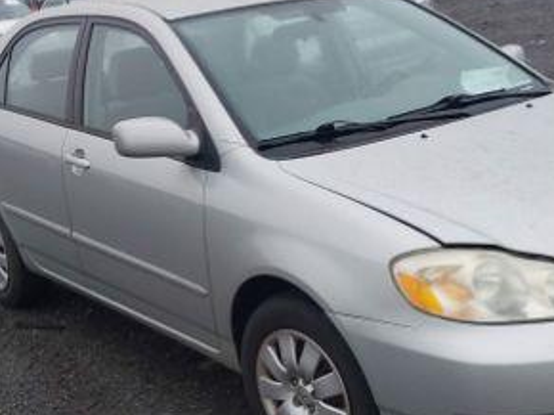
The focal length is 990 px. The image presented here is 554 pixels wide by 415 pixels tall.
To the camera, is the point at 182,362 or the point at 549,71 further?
the point at 549,71

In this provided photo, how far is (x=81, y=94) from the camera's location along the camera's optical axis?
4580 millimetres

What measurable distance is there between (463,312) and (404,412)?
0.38 m

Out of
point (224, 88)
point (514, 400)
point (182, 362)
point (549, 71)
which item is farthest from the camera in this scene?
point (549, 71)

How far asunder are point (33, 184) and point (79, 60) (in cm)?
68

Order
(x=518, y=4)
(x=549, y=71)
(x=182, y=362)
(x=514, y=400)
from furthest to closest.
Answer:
(x=518, y=4) > (x=549, y=71) > (x=182, y=362) > (x=514, y=400)

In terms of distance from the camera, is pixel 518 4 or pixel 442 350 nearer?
pixel 442 350

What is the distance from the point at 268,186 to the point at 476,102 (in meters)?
1.12

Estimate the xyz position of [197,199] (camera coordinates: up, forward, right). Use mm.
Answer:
(26, 3684, -291)

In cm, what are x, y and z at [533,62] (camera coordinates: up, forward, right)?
(192, 1312, 342)

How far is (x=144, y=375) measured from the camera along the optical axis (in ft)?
15.2

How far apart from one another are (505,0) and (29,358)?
23.2 metres

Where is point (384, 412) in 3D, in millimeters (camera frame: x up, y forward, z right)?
(-636, 3020, 335)

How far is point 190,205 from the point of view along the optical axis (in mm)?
3724

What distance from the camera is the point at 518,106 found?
4008 millimetres

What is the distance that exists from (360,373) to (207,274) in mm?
844

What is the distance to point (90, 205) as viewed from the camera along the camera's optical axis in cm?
438

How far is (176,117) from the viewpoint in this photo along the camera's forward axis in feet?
13.0

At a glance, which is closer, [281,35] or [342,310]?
[342,310]

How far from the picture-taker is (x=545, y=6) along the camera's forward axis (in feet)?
73.9

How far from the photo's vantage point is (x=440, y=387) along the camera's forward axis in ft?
9.23

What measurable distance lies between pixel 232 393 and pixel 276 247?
4.09 feet

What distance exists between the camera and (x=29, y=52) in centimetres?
519
